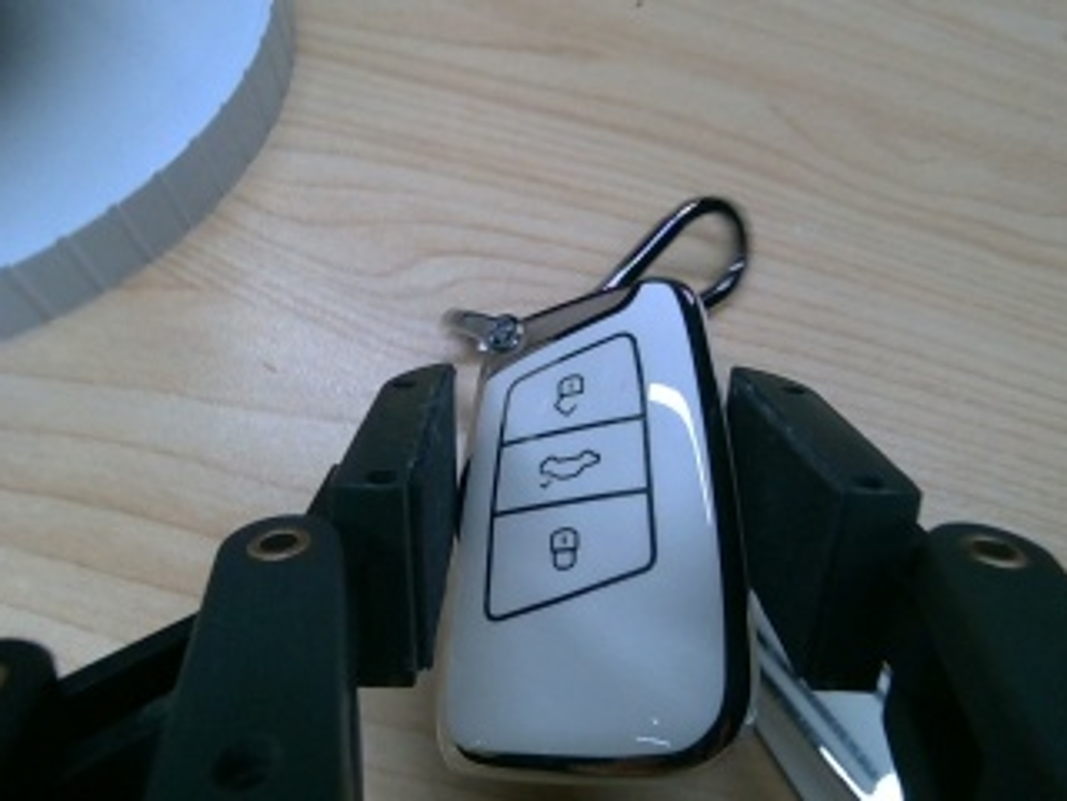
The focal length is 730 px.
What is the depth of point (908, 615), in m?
0.071
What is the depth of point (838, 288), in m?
0.151
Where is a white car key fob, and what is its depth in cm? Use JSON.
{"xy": [595, 655], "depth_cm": 8.3}
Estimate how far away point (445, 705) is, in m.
0.085
